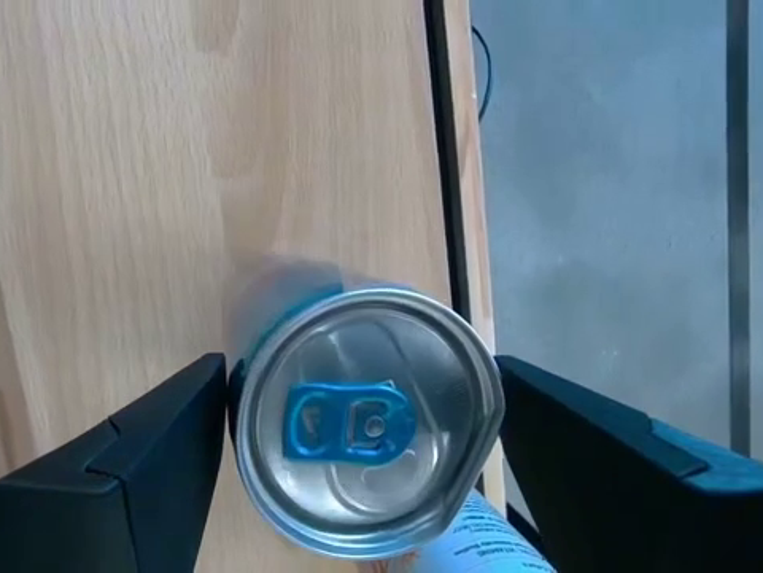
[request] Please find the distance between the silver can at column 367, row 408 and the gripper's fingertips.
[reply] The silver can at column 367, row 408 is 1.4cm away.
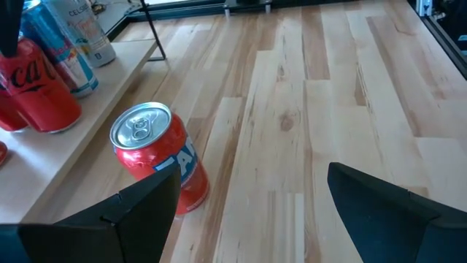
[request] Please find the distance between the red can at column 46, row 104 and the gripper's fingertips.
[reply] The red can at column 46, row 104 is 32.7cm away.
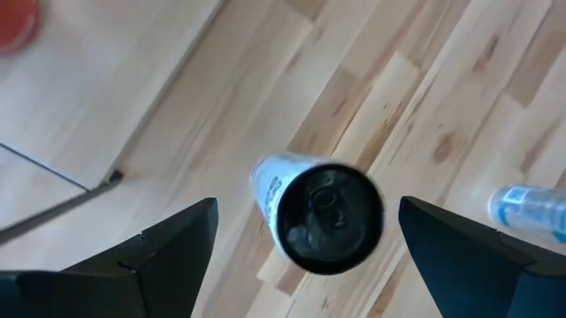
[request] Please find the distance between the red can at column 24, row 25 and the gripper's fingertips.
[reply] The red can at column 24, row 25 is 23.0cm away.
